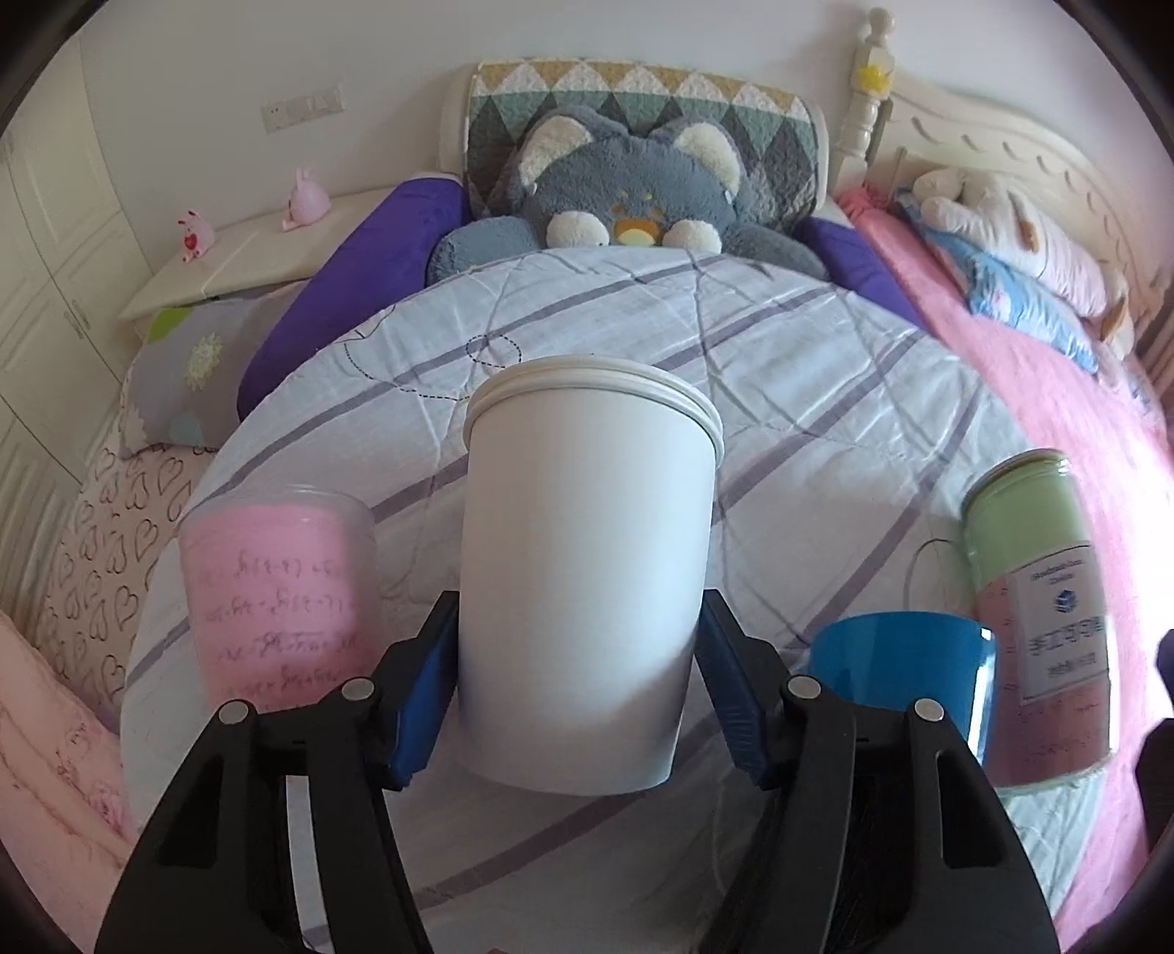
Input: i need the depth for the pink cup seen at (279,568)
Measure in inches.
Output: 3.6 in
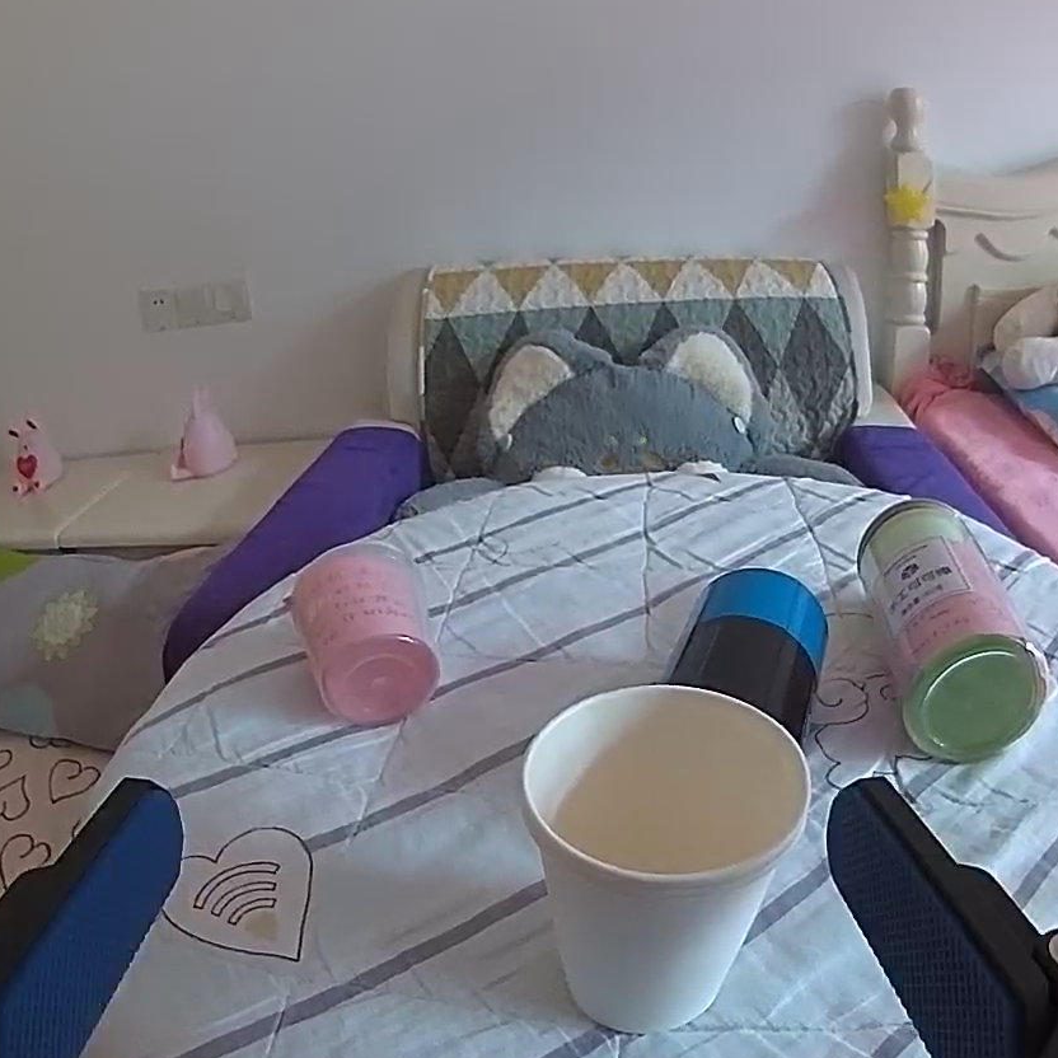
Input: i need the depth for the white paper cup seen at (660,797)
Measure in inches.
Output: 8.6 in
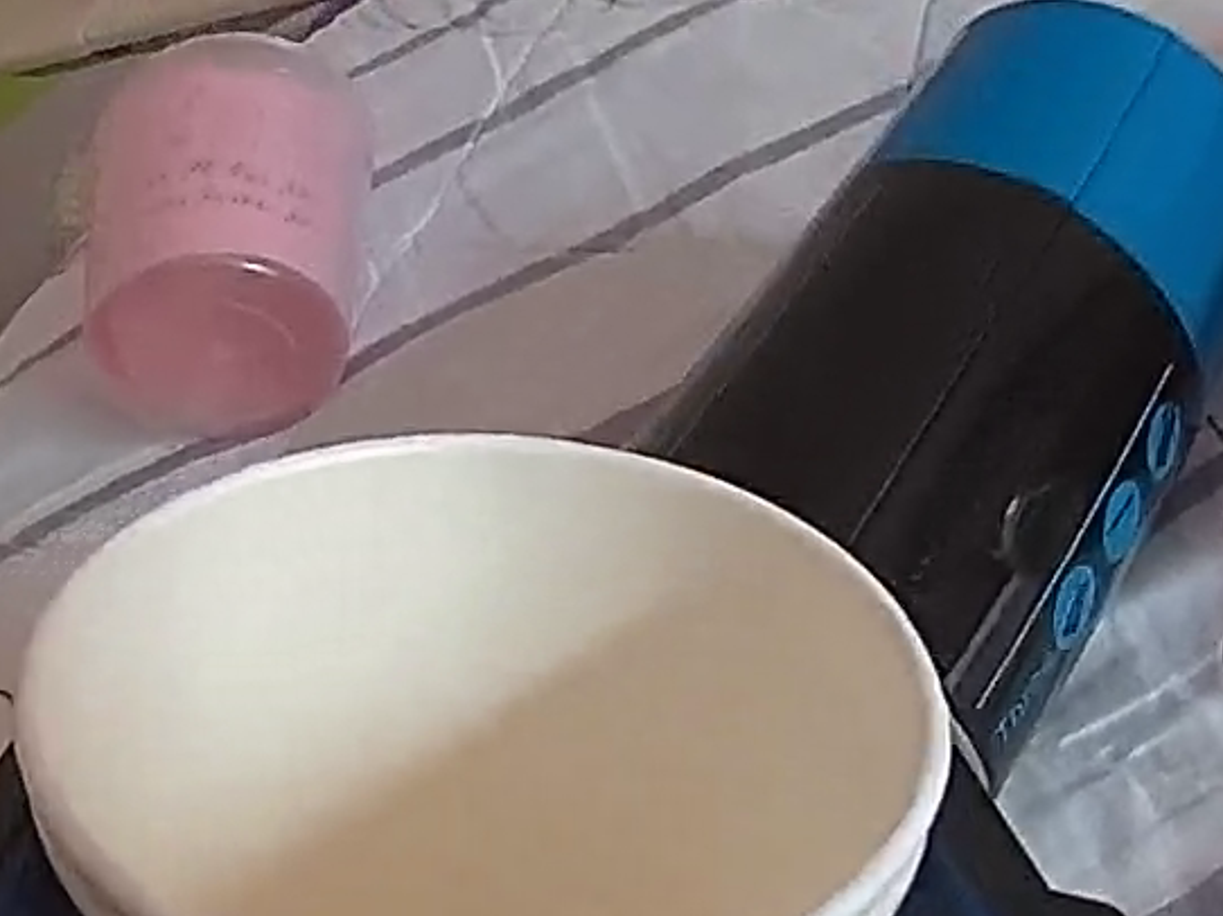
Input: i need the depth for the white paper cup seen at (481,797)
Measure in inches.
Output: 4.1 in
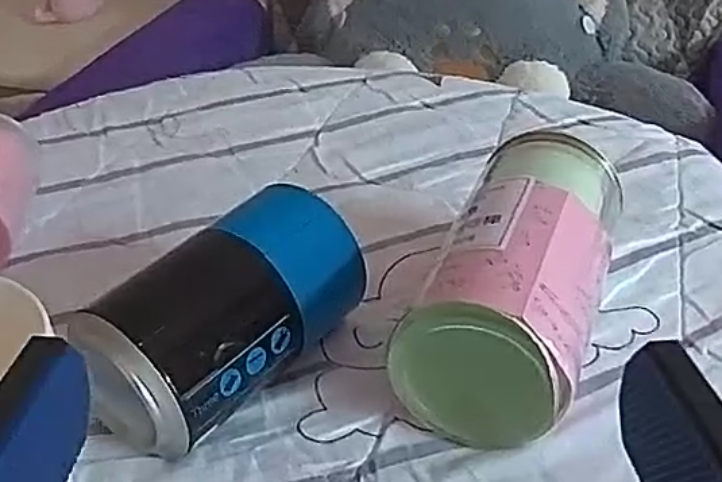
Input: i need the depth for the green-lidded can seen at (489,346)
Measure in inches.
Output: 10.4 in
